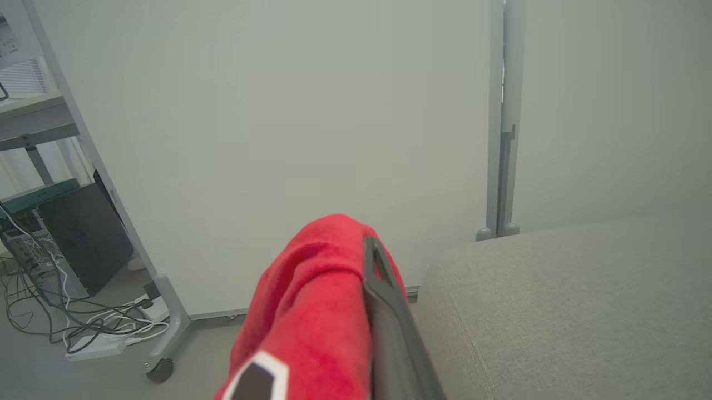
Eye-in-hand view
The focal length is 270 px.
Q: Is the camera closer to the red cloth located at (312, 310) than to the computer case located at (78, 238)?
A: Yes
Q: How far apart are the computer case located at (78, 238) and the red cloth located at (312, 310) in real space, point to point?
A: Around 167.6 cm
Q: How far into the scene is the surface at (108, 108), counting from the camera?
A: Around 61.8 cm
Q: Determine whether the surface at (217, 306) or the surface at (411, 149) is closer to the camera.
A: The surface at (411, 149)
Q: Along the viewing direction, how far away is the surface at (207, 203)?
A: Around 71.2 cm
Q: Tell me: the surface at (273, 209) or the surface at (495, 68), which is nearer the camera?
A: The surface at (495, 68)
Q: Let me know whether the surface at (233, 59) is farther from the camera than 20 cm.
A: Yes
